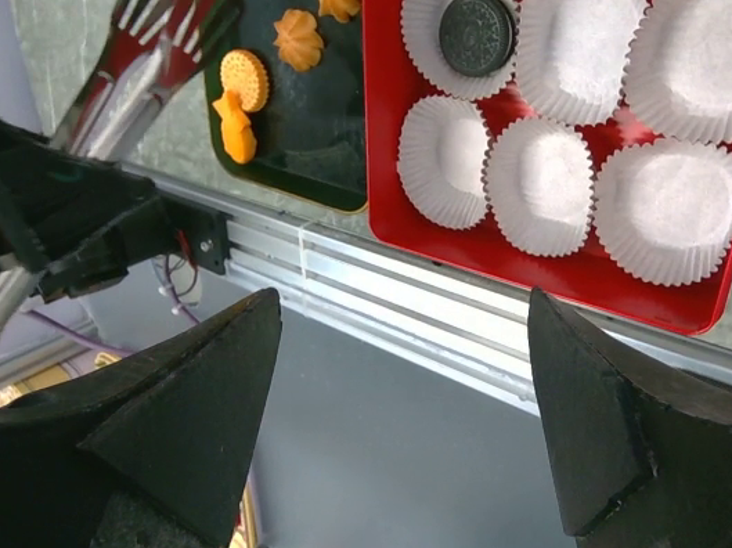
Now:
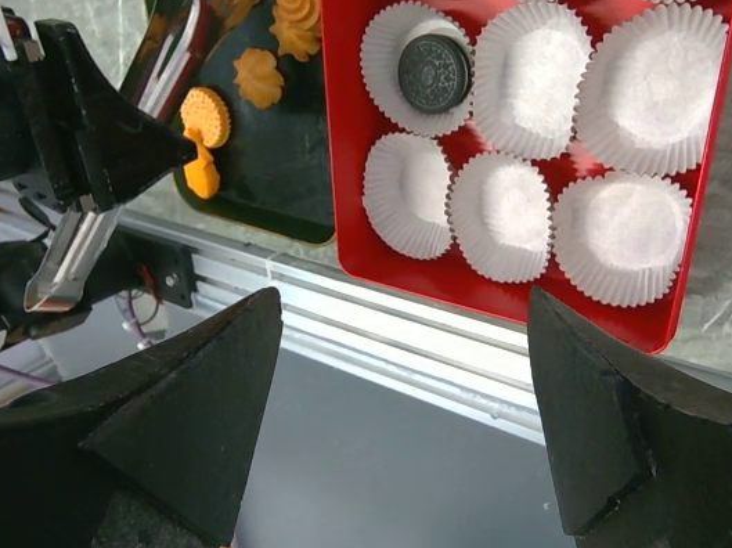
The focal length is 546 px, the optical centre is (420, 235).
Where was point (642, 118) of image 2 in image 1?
[698, 83]
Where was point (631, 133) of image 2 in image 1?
[685, 100]
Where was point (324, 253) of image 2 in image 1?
[356, 223]
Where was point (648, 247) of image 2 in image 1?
[696, 223]
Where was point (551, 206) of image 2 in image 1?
[594, 175]
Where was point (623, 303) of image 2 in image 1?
[666, 282]
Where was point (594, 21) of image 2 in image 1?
out of view
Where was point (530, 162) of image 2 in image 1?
[574, 128]
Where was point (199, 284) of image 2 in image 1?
[233, 251]
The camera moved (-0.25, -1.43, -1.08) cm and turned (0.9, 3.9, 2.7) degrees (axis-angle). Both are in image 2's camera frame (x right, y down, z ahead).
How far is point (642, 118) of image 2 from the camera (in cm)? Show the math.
Match in image 1: (698, 83)
Lens distortion: small
With the camera's turn undone = (698, 83) rotated by (-0.9, -3.9, -2.7) degrees = (645, 85)
Disparity in y = 85 - 118 = -33 px
Pixels from centre = 85 - 235 = -150 px
Depth = (focal length × move down - pixels from centre × move ahead) / disparity = (546 × (-1.43) - (-150) × (-1.08)) / (-33) = (-780.78 - 162) / (-33) = -942.78 / (-33) = 28.6 cm
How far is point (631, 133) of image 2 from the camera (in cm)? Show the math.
Match in image 1: (685, 100)
Lens distortion: small
With the camera's turn undone = (685, 100) rotated by (-0.9, -3.9, -2.7) degrees = (633, 102)
Disparity in y = 102 - 133 = -31 px
Pixels from centre = 102 - 235 = -133 px
Depth = (focal length × move down - pixels from centre × move ahead) / disparity = (546 × (-1.43) - (-133) × (-1.08)) / (-31) = (-780.78 - 143.64) / (-31) = -924.42 / (-31) = 29.8 cm
